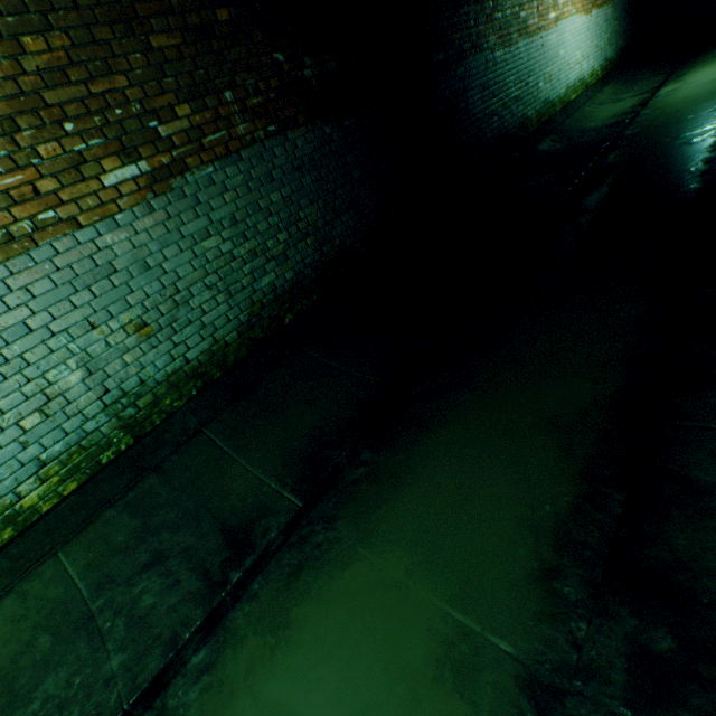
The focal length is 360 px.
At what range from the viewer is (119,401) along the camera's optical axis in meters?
2.95

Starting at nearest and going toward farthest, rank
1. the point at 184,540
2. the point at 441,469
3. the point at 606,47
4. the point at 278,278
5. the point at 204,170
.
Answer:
the point at 441,469 → the point at 184,540 → the point at 204,170 → the point at 278,278 → the point at 606,47

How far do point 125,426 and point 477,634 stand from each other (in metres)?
2.91

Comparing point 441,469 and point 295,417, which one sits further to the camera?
point 295,417

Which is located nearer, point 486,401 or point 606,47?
point 486,401

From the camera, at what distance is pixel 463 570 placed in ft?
5.72

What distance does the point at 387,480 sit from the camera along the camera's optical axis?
7.95ft

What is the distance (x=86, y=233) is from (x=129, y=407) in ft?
4.60

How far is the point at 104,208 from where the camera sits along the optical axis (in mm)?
2793

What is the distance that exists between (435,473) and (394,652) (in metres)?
0.96

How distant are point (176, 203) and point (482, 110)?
5797 millimetres

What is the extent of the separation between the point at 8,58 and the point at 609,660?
4.42 meters

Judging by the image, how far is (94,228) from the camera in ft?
9.06

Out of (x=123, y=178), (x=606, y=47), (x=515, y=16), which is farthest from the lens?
(x=606, y=47)

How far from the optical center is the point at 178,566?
2.39 metres

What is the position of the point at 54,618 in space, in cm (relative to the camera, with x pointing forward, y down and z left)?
(232, 168, 197)

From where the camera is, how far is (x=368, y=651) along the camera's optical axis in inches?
64.4

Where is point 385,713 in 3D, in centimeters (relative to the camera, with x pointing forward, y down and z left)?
(143, 142, -11)

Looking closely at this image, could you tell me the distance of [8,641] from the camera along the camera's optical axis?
225 centimetres

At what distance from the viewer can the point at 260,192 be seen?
3646mm

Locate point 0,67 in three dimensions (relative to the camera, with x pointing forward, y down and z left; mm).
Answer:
(2307, -1871, 2303)

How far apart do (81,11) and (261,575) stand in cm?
402

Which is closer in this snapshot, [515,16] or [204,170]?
[204,170]
